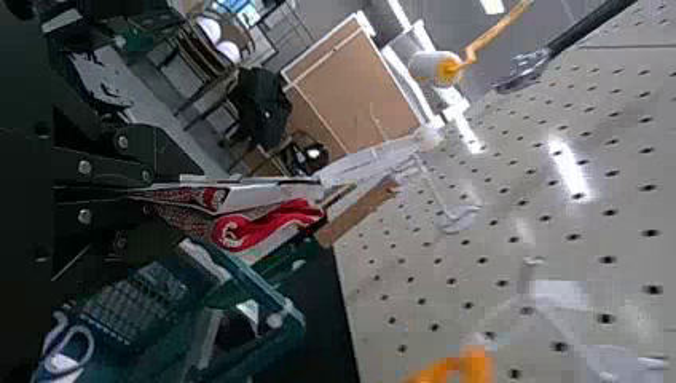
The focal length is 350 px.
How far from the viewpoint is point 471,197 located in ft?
1.238

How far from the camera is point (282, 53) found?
15.510 feet

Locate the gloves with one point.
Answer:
(263, 227)

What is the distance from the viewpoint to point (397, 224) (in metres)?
0.434

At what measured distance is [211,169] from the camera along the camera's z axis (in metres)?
2.910

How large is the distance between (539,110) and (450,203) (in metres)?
0.157

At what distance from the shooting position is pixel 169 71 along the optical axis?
10.412ft

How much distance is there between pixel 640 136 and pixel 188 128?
3.173m

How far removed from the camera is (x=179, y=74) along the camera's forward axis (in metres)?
3.199

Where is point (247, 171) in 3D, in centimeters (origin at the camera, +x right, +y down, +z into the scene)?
(-93.5, -17.9, 339.0)

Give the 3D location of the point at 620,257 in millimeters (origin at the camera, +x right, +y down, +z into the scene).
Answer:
(188, 46, 233)

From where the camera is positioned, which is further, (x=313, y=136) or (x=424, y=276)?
(x=313, y=136)

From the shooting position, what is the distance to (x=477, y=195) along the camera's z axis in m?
0.371

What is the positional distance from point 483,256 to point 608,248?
93 mm

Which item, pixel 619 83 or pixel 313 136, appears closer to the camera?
pixel 619 83

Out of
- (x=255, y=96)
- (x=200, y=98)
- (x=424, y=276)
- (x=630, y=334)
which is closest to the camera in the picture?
(x=630, y=334)

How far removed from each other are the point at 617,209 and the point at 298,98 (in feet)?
11.129

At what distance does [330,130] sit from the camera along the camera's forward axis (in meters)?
3.626
